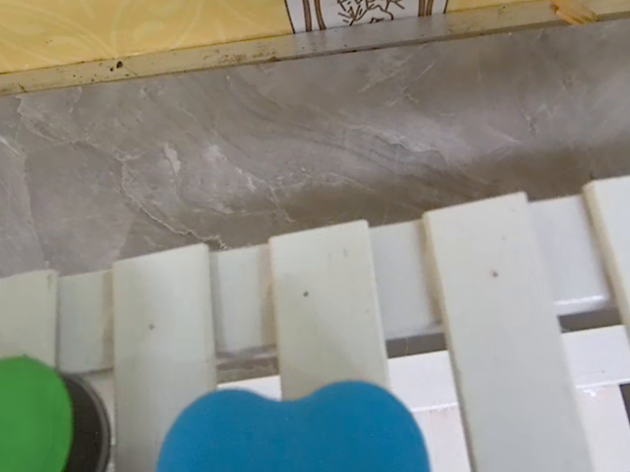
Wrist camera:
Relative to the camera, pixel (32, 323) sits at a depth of 12.2 cm.
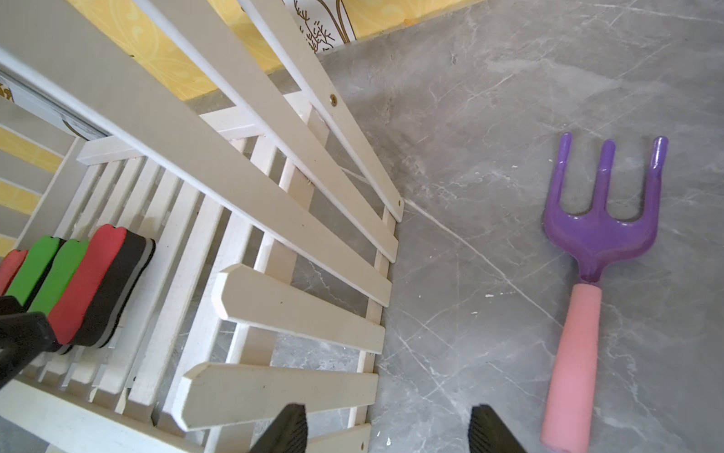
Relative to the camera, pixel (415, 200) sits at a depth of 30.6 cm.
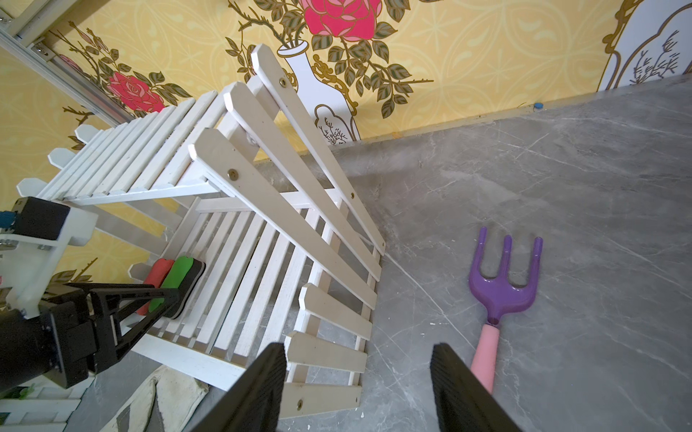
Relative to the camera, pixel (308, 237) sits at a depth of 21.0 cm.
